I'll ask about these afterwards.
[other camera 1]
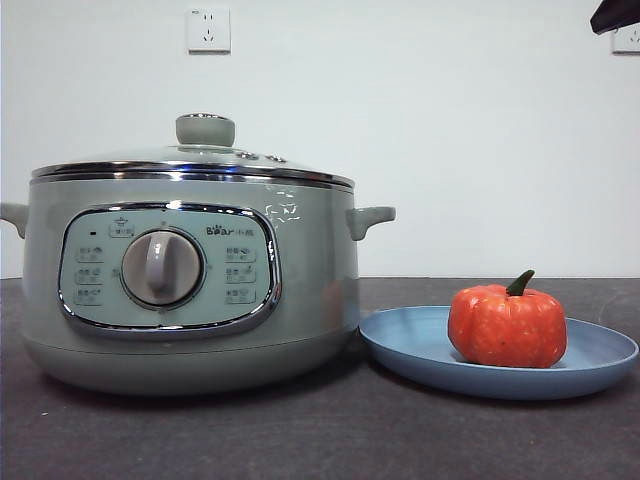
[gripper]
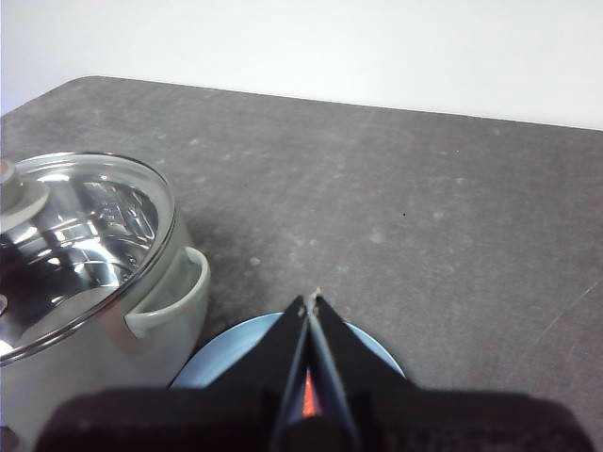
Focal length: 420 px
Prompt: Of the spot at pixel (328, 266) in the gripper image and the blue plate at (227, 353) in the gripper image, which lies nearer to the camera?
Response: The blue plate at (227, 353) in the gripper image.

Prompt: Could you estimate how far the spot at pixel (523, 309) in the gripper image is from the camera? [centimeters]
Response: 41.2cm.

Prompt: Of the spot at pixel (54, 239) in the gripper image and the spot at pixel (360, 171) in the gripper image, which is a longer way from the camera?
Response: The spot at pixel (360, 171) in the gripper image.

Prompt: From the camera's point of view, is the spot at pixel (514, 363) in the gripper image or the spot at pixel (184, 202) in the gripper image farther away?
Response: The spot at pixel (184, 202) in the gripper image.

